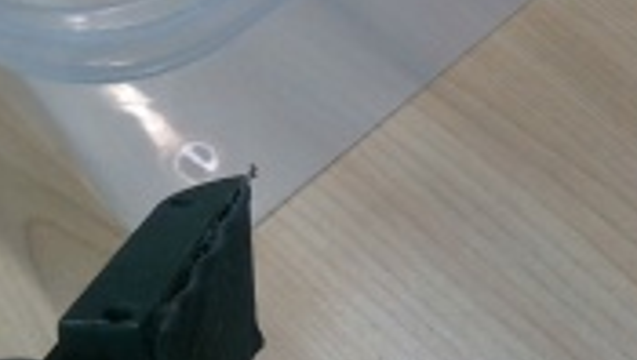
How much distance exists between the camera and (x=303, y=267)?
0.223 meters

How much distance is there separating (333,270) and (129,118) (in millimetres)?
80

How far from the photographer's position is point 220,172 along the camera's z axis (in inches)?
9.35

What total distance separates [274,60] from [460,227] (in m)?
0.081

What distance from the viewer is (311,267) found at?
0.223m

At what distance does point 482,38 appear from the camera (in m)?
0.259

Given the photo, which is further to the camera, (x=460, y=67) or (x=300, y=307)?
(x=460, y=67)

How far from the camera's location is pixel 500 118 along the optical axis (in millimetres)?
244

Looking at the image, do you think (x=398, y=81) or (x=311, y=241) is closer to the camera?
(x=311, y=241)

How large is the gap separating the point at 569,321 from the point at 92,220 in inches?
5.38

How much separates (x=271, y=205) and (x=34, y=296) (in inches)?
2.66

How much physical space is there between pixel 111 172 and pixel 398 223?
0.085 metres

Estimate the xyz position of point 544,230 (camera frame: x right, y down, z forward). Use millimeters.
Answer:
(66, 15, 225)

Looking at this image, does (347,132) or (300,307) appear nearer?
(300,307)

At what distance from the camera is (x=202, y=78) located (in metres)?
0.254

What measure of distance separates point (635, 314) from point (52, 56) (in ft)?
0.530

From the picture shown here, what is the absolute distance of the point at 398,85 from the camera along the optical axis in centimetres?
24.9

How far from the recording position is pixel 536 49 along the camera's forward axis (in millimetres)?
256

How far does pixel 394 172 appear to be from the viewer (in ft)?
0.774

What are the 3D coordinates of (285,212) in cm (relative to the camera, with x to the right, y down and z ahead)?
(-0.9, 0.9, 23.2)

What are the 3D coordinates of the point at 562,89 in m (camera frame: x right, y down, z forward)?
(0.079, -0.029, 0.248)
